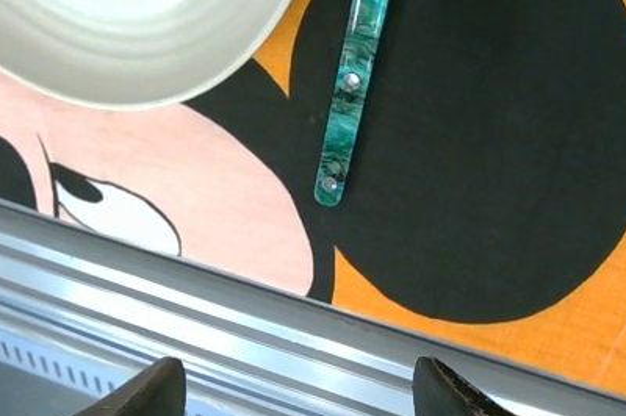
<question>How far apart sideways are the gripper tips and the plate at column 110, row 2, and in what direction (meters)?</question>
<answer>0.075 to the left</answer>
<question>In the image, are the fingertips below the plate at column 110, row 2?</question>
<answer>yes</answer>
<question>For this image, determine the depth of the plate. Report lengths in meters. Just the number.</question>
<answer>0.239</answer>
